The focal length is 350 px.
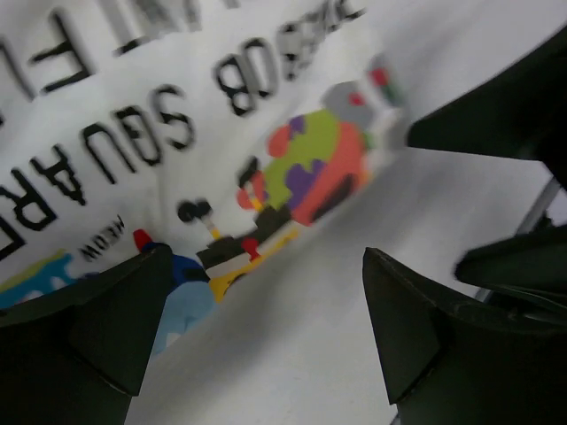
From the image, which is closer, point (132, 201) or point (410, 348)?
point (410, 348)

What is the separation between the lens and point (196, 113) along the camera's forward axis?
0.15 metres

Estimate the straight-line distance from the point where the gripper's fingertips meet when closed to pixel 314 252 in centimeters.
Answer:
7.6

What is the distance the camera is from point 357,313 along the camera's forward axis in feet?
0.83

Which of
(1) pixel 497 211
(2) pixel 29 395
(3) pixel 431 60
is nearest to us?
(2) pixel 29 395

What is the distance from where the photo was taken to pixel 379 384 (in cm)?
28.3

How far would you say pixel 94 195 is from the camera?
0.14m

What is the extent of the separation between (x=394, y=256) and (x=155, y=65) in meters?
0.21

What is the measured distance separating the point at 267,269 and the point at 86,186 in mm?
103

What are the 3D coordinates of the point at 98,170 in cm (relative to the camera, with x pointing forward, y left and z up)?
(13.6, 7.0, 1.8)

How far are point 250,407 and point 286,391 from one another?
27 millimetres

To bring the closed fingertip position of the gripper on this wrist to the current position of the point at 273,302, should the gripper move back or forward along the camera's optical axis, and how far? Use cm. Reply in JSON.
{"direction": "forward", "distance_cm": 5.5}

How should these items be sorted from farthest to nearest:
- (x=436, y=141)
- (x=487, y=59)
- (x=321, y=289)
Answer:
(x=487, y=59), (x=321, y=289), (x=436, y=141)

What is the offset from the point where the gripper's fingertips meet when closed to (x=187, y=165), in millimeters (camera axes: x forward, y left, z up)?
(6, 35, 39)

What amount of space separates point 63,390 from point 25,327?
0.070ft

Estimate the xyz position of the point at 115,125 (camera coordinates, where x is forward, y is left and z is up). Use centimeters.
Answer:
(13.7, 6.4, 3.6)

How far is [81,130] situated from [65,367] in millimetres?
89

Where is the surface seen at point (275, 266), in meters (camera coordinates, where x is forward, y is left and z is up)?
(0.202, 0.000, -0.029)

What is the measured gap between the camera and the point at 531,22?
1.125 feet

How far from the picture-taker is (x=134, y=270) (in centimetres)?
11.5

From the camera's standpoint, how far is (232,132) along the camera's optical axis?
6.50 inches

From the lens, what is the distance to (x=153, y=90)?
14.2 centimetres

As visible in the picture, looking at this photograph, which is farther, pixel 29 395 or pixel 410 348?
pixel 410 348

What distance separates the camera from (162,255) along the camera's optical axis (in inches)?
5.60

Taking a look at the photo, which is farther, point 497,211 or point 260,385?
point 497,211

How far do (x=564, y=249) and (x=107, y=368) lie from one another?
0.14m

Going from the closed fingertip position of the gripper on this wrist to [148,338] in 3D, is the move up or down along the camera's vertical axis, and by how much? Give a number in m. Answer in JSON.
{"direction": "down", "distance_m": 0.028}
